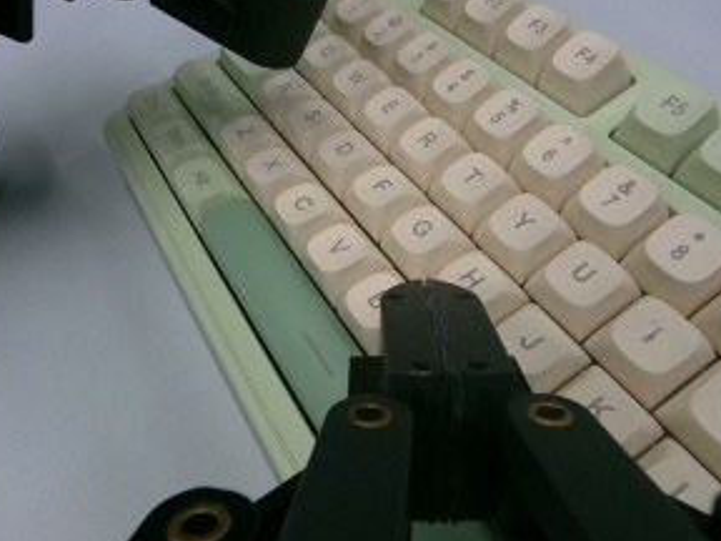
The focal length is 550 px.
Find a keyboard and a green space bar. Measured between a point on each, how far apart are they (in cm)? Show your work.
Keyboard: at (476, 151), depth ≈ 14.7 cm
Green space bar: at (309, 346), depth ≈ 12.2 cm
Offset in the image plane ≈ 6.5 cm
Depth offset = 14.7 - 12.2 = 2.5 cm
Distance = sqrt(offset in the image plane^2 + depth offset^2) = sqrt(6.5^2 + 2.5^2) = 7.0 cm
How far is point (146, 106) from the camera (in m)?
0.185
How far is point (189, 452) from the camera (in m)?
0.143
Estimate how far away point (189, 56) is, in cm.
24.9
